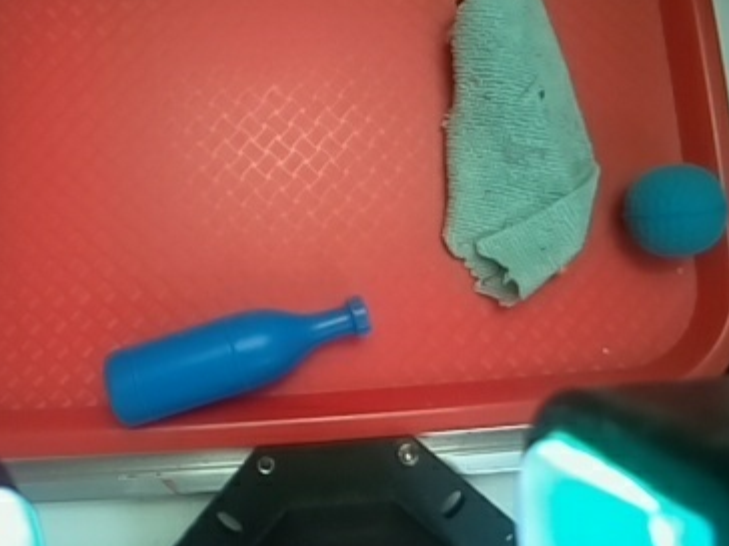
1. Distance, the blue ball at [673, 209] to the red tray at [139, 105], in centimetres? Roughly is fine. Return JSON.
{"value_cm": 24}
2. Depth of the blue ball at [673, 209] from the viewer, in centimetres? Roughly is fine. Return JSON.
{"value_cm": 30}
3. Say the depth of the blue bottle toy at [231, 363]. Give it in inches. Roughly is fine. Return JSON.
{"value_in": 10}
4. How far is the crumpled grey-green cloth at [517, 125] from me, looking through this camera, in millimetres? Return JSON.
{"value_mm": 287}
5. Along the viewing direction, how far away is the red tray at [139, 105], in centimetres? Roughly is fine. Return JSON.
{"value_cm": 29}
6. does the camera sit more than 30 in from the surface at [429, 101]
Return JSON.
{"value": false}
